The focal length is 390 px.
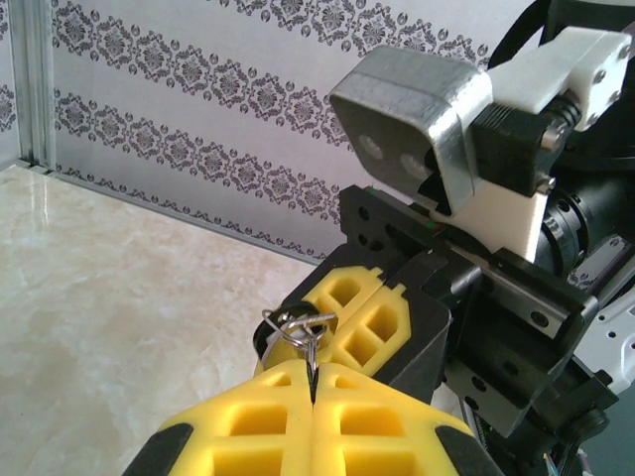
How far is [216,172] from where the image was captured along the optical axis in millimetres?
666

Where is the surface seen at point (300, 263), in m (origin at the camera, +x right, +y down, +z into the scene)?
(-0.017, 0.035, 0.623)

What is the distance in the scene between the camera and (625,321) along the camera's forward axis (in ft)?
1.178

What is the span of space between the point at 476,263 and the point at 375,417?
0.085 meters

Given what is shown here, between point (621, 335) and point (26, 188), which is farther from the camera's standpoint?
point (26, 188)

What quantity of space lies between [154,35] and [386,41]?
1.101ft

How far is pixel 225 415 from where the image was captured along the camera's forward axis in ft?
0.225

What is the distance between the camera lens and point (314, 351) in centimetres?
12.0

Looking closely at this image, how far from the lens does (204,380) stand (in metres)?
0.403

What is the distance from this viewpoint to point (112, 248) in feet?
1.694

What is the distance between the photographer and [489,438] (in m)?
0.437

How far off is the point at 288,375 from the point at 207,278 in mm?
465

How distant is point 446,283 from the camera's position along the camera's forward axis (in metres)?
0.127

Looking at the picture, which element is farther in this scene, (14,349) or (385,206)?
(14,349)

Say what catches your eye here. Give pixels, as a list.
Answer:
- keyring (296, 326)

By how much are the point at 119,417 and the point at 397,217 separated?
1.070 feet

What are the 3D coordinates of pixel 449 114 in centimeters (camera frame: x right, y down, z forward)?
(3.3, -3.0, 9.3)

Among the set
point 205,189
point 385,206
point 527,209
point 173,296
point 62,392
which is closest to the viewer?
point 527,209
